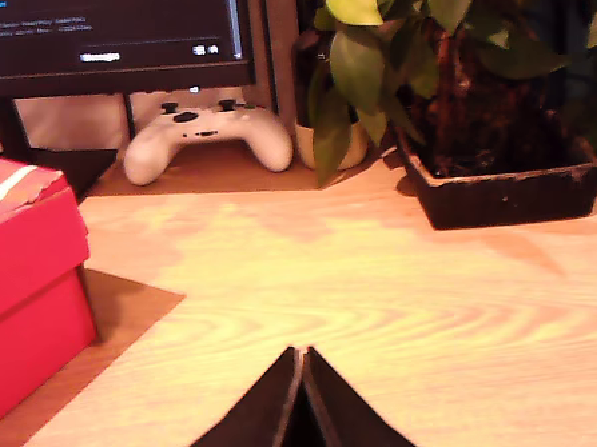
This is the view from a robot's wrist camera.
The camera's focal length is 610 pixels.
Q1. Give me the difference in range between pixel (371, 102) and pixel (15, 403), the first being farther. (in centimetres)
A1. approximately 10.1cm

Q2. Depth estimate for the potted plant located at (470, 87), please. (in centimetres)
A2. approximately 47.8cm

Q3. From where this photo was taken, how far away is the white game controller located at (205, 135) in centimetres?
A3. approximately 57.8cm

